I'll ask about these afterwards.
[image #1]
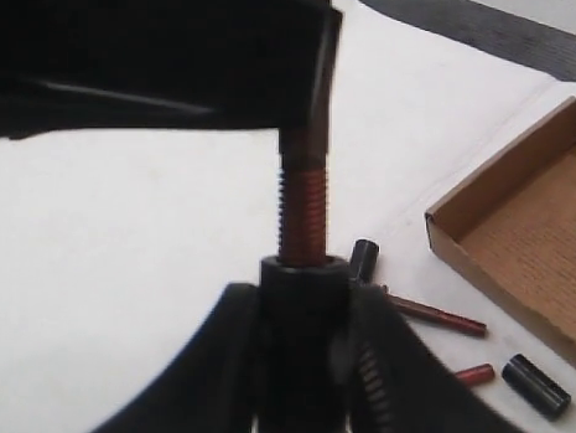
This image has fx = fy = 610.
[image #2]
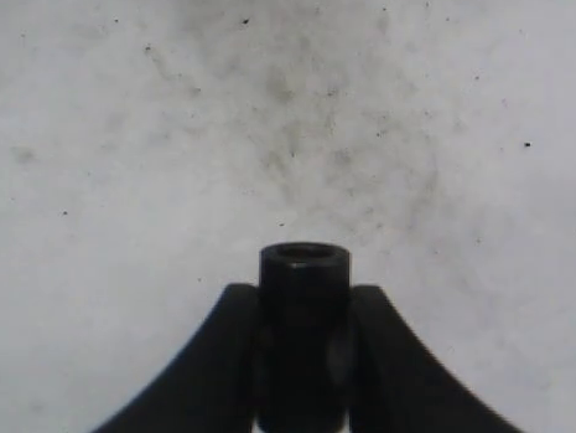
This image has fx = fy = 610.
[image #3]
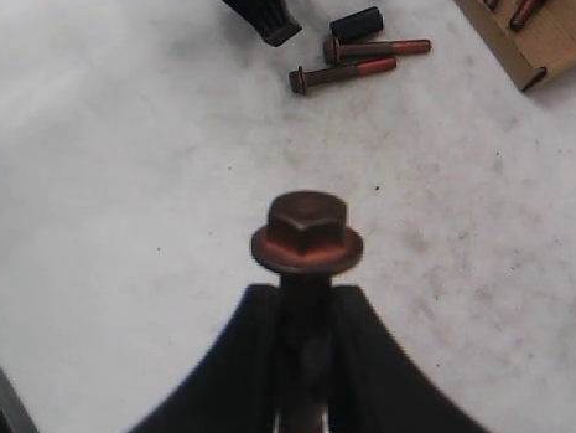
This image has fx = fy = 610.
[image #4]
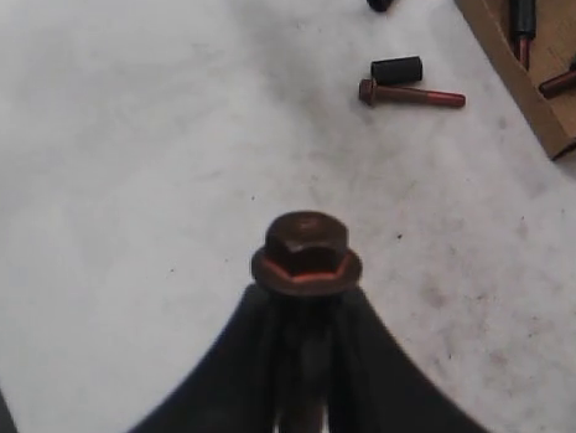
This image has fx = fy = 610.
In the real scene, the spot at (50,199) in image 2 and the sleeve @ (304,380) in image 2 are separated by 0.234 m, point to point.
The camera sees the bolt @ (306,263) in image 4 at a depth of 0.103 m.
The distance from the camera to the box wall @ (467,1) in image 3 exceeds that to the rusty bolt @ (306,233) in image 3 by 0.295 m.
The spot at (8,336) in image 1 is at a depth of 0.469 m.
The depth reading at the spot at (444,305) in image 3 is 0.380 m.
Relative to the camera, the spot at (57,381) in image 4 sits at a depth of 0.375 m.
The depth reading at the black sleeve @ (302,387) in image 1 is 0.110 m.
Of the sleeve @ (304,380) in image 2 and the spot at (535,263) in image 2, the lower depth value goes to the sleeve @ (304,380) in image 2.
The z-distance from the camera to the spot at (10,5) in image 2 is 0.303 m.
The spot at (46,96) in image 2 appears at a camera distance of 0.306 m.
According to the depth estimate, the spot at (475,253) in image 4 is 0.391 m from the camera.
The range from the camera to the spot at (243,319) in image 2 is 0.101 m.
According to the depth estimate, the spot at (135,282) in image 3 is 0.396 m from the camera.
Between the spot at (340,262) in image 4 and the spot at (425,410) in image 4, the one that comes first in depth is the spot at (425,410) in image 4.
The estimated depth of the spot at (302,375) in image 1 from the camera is 0.110 m.
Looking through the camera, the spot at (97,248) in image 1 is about 0.505 m away.
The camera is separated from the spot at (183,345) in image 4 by 0.379 m.
